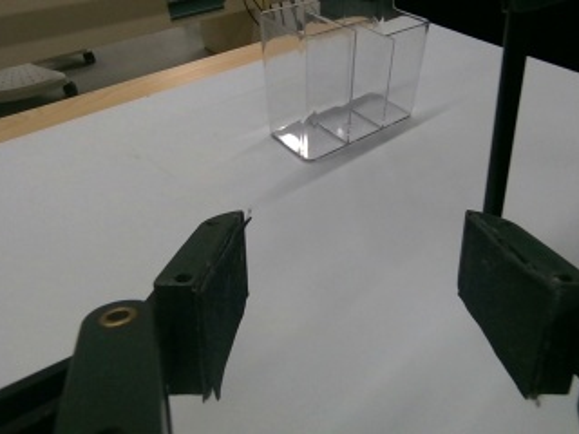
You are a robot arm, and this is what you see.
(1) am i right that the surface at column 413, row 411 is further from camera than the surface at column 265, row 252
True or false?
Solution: false
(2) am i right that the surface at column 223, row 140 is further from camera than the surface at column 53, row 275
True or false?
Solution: true
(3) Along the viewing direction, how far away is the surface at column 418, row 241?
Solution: 25.4 cm
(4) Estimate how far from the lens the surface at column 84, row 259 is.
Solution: 25.7 cm
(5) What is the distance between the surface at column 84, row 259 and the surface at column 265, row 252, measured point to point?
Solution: 11.5 cm
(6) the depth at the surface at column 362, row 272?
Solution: 23.8 cm
